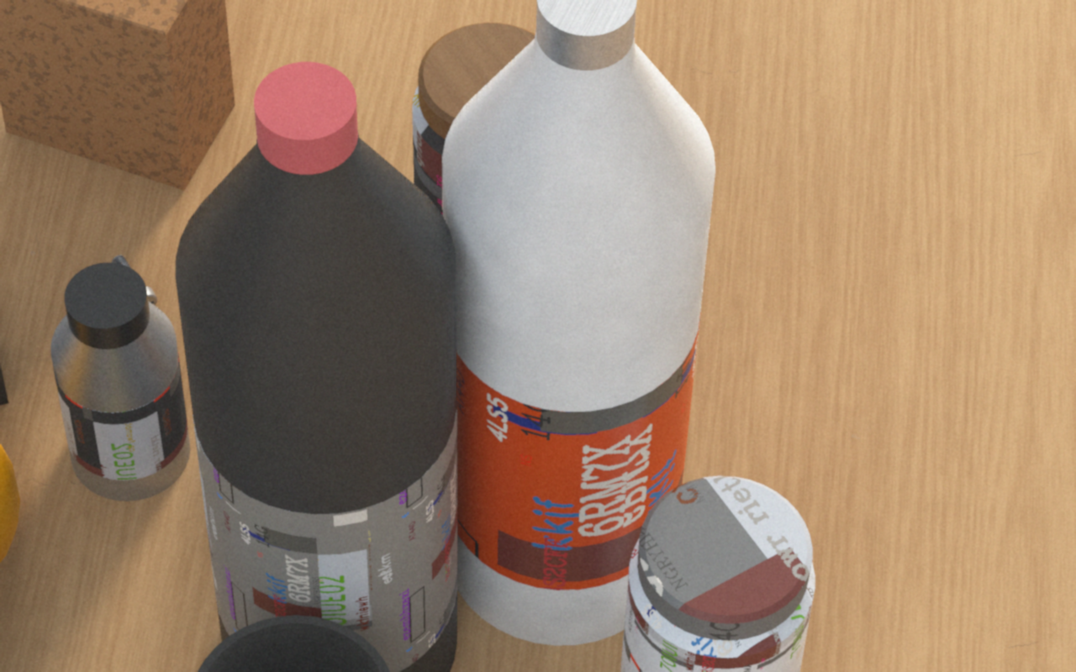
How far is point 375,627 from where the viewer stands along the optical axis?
3.473 ft

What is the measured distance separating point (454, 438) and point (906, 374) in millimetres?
266

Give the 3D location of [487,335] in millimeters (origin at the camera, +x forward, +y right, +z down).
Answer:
(1002, -16, 0)

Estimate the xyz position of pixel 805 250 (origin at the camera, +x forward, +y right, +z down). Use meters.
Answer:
(1.257, 0.110, -0.035)

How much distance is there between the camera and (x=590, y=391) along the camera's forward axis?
1010 millimetres

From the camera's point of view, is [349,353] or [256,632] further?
[256,632]

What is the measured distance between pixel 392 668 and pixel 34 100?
1.039ft

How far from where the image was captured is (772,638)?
101.9cm

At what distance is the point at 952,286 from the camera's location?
4.092 feet

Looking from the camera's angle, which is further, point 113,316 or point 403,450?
point 113,316

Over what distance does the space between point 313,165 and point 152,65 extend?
1.086 feet

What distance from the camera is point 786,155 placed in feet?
4.219

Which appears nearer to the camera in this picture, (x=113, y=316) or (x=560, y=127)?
(x=560, y=127)

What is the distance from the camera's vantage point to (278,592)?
1039 mm

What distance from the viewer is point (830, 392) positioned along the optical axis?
1.215 m

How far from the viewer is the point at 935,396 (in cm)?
121.5

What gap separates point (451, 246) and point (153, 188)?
339 mm

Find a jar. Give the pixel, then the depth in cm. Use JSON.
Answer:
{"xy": [719, 582], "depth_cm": 101.0}
